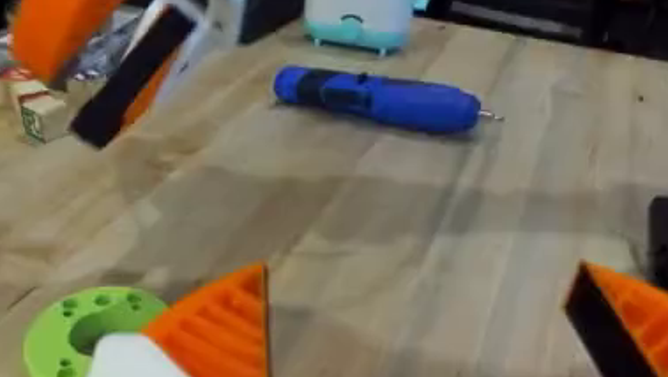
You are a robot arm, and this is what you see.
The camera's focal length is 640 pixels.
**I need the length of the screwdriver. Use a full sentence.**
Tip to tip, the screwdriver measures about 207 millimetres.

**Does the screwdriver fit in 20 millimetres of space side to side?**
No

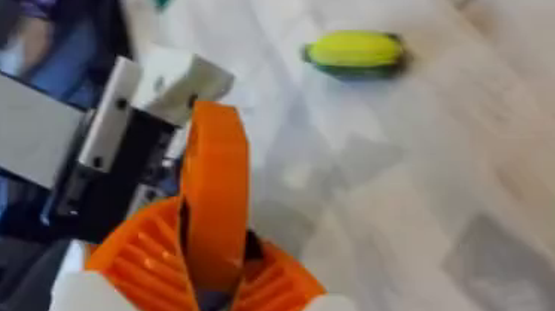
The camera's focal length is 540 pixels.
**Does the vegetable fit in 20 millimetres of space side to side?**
No

